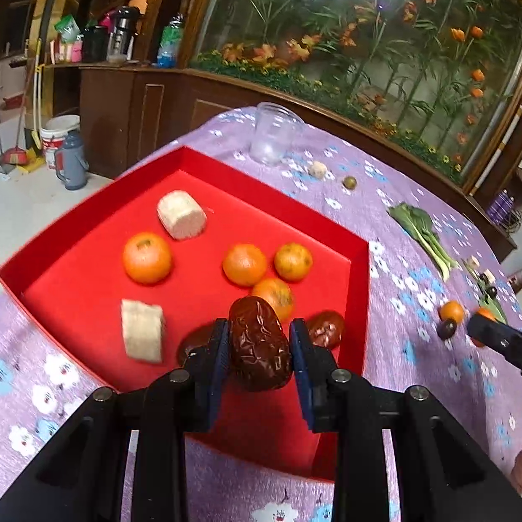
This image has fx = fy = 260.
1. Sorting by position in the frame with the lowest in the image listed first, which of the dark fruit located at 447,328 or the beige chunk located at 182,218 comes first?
the dark fruit
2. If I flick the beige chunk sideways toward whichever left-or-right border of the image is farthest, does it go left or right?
right
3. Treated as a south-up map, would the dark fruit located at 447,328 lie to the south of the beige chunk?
no
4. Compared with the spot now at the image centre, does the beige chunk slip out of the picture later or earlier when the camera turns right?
earlier
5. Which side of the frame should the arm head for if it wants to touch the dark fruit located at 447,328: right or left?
right
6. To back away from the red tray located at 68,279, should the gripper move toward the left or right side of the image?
right
